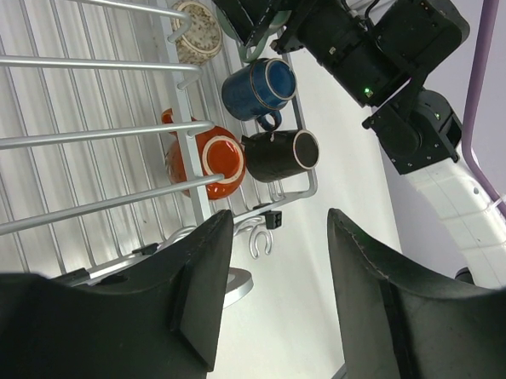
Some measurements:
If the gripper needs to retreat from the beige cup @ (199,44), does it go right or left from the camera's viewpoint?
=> right
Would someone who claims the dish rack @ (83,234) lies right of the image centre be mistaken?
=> yes
